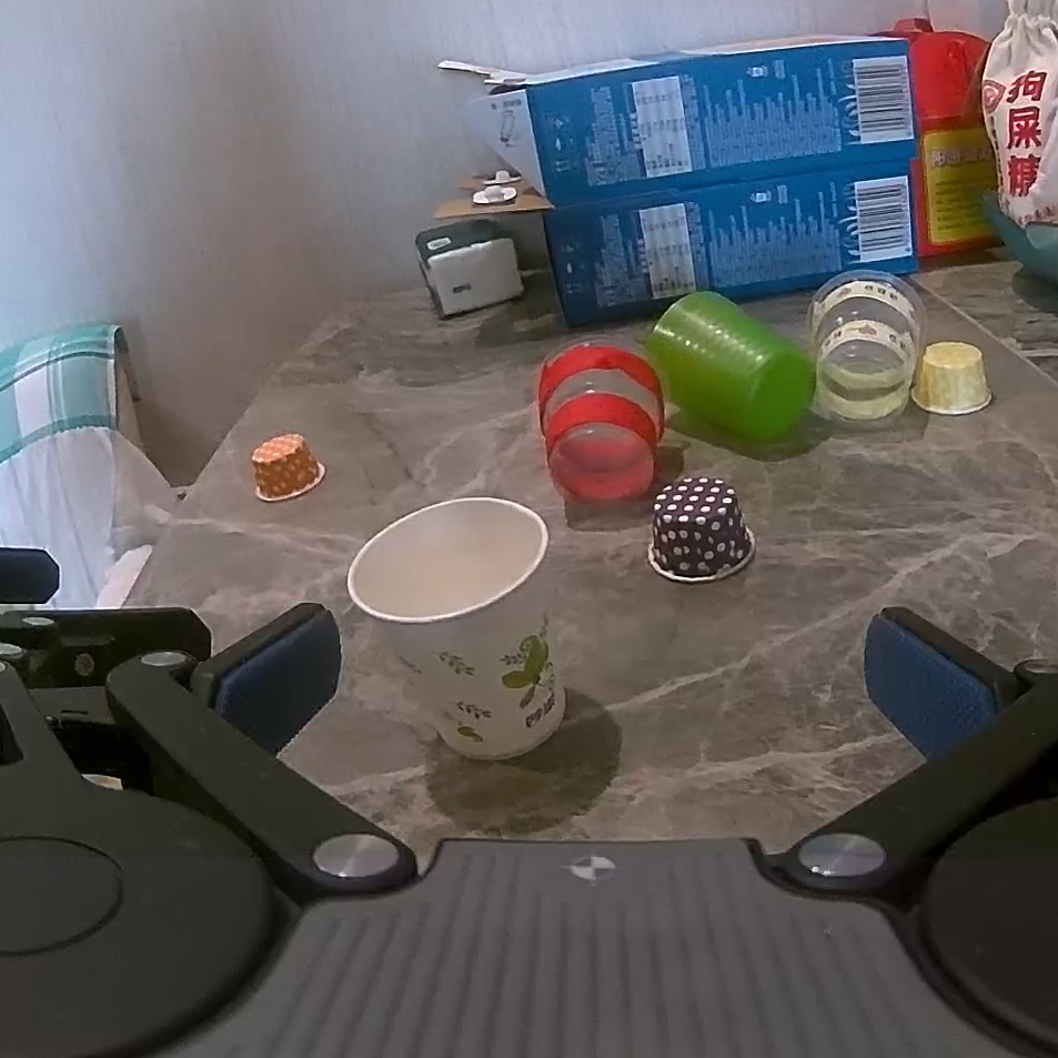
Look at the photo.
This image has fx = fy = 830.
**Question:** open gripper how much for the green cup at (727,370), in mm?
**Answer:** 64 mm

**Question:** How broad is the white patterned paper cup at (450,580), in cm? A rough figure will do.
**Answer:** 6 cm

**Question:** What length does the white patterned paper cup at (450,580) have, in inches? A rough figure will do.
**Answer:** 4 in

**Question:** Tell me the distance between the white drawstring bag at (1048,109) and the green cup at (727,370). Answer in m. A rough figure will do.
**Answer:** 0.32 m

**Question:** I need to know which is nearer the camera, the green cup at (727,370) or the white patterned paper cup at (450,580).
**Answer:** the white patterned paper cup

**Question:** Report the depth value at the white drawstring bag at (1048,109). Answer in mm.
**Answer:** 505 mm

